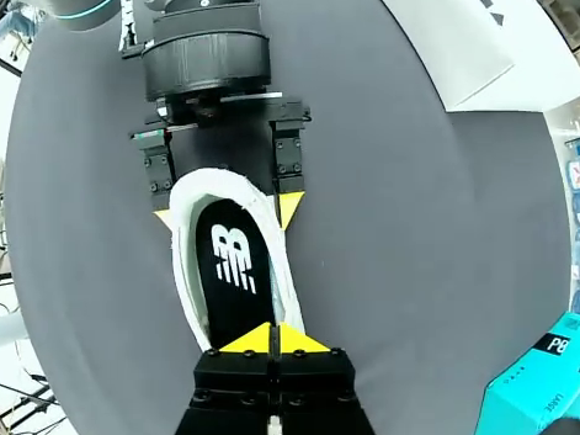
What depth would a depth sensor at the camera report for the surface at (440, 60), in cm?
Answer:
23.3
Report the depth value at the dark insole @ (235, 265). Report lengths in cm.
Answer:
20.2
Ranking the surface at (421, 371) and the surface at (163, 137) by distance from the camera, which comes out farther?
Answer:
surface at (421, 371)
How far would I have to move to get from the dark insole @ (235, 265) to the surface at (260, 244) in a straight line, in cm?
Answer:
2.7
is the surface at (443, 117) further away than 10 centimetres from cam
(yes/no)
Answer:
yes
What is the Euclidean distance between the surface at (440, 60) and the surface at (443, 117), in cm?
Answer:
7.3
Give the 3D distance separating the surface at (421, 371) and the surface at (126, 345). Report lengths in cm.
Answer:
35.5
